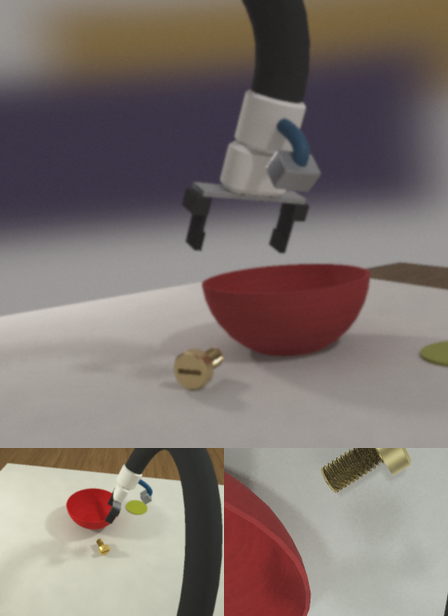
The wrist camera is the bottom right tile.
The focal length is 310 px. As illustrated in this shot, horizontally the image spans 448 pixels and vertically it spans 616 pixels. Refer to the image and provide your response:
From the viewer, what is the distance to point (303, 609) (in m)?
0.202

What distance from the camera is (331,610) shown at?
352 millimetres

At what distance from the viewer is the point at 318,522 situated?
25.7 centimetres

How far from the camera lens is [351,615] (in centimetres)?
36.6

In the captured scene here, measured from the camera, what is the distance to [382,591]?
34.0 centimetres

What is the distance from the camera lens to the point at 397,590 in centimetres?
34.4

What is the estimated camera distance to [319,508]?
0.247 m
